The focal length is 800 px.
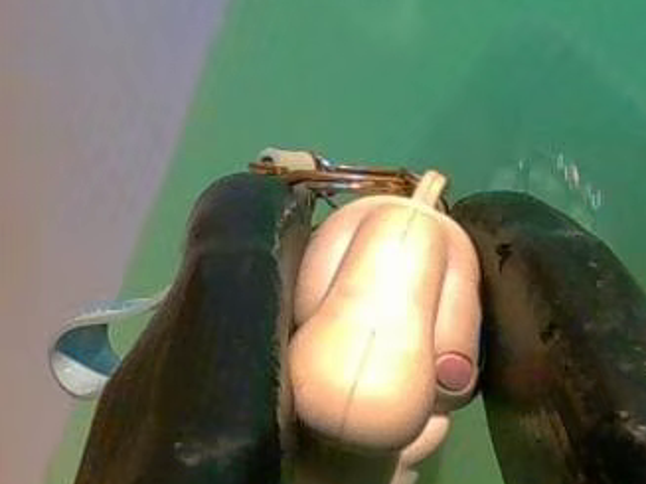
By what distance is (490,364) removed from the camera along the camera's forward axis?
8.8 cm

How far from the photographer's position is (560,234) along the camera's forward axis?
0.283ft

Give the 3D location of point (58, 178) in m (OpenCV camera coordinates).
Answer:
(-0.120, -0.028, 0.344)

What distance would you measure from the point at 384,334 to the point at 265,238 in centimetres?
1.6

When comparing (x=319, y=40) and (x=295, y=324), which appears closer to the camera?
(x=295, y=324)

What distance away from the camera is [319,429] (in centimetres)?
7.7

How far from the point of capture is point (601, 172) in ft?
0.397

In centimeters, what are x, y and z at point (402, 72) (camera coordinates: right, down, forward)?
(1.5, -3.4, 15.5)

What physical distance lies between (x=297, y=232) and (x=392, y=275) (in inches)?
0.62

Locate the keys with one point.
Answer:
(360,311)

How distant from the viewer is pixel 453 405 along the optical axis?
0.085 meters

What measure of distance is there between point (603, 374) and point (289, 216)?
0.039 meters

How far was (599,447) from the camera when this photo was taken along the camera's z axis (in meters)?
0.063

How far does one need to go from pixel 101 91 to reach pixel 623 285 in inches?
9.87

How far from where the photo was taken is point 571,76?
4.84 inches

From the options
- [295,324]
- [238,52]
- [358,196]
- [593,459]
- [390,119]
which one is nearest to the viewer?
[593,459]

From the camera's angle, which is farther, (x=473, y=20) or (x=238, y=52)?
(x=238, y=52)

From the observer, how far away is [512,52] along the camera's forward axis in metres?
0.132
